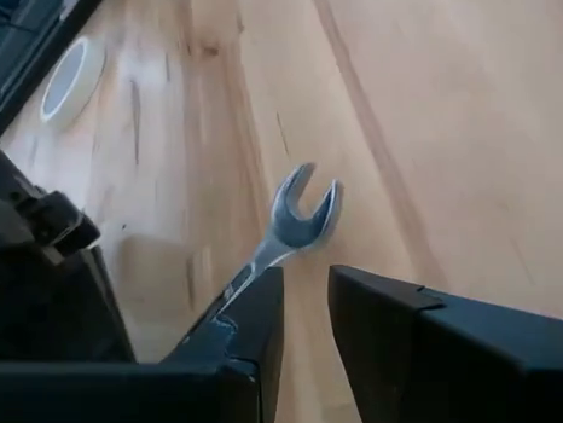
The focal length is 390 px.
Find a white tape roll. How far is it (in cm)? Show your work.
Location: (85, 50)
Edges: (49, 129), (94, 40)
Size in pixels = sqrt((94 - 49)^2 + (129 - 40)^2) = 100 px
Physical size: about 10.2 cm
Depth = focal length * physical size / size in pixels = 390 * 10.2 / 100 = 39.8 cm
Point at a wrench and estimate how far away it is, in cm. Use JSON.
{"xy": [296, 232], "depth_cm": 14.9}
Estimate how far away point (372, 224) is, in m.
0.135
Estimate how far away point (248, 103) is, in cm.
20.5
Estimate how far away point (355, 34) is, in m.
0.169
